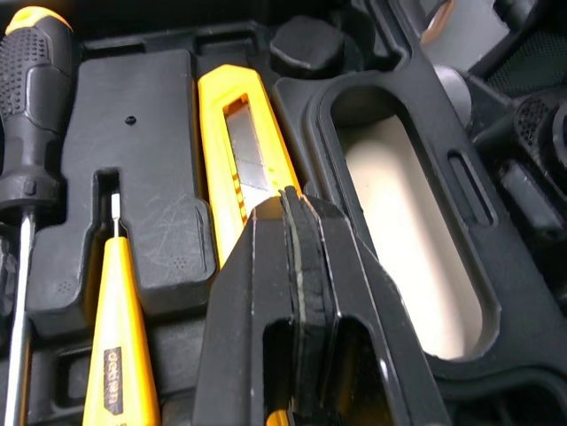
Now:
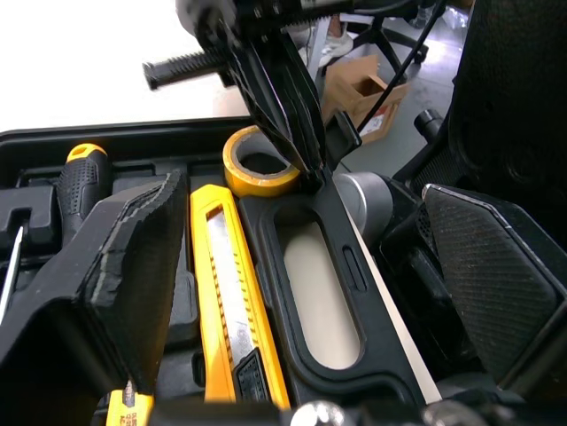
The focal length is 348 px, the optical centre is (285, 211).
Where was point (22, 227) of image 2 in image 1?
out of view
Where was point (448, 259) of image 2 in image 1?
on the gripper
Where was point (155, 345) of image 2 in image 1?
on the gripper
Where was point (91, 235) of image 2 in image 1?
on the gripper
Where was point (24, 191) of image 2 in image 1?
out of view
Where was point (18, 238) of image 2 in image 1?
out of view
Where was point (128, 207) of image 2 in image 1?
on the gripper
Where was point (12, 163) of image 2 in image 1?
out of view
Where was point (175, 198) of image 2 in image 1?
on the gripper
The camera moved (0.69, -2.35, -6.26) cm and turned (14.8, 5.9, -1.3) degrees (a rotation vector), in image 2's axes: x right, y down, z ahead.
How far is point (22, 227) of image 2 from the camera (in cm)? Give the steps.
Same point in image 1: out of view, so can't triangulate
Depth ≈ 17.3 cm
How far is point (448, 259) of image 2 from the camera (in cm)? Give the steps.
Same point in image 1: it moves with the camera, so can't triangulate
Depth ≈ 9.1 cm
